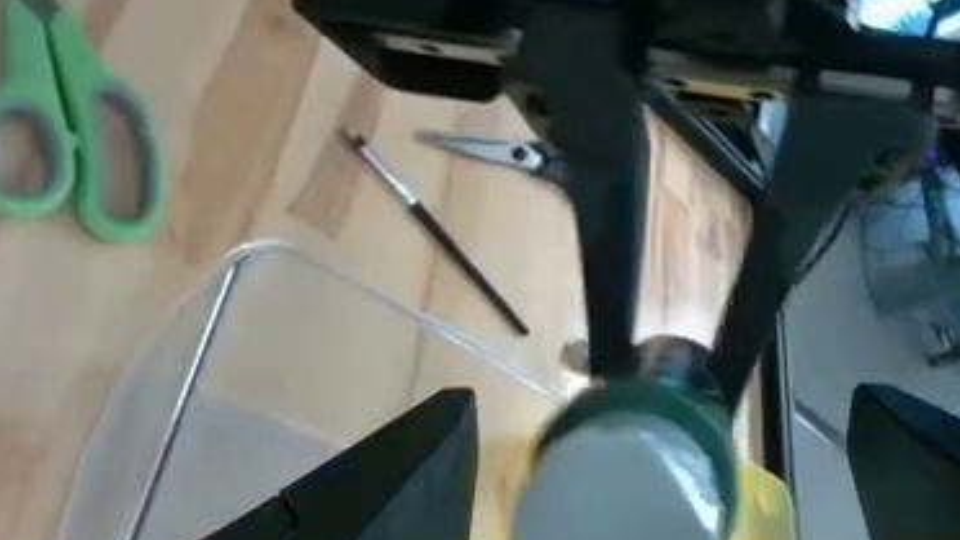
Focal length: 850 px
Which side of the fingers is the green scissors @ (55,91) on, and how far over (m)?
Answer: 0.224 left
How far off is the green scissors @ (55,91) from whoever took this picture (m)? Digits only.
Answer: 0.323
